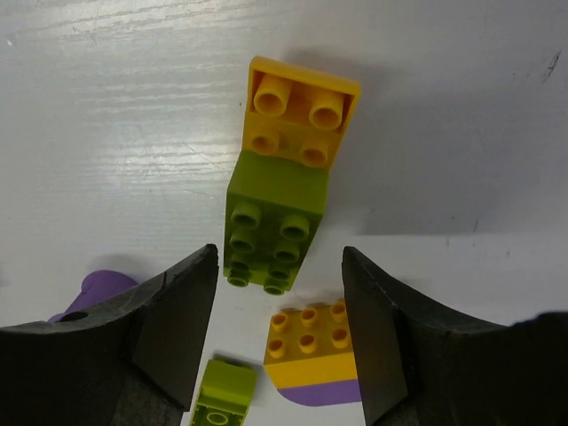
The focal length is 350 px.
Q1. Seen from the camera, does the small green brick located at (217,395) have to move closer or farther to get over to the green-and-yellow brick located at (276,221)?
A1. closer

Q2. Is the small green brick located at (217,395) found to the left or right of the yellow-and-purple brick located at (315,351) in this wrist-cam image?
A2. left

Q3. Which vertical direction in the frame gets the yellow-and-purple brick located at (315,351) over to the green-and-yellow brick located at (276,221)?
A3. up

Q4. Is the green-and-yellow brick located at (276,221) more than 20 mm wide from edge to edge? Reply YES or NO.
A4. YES

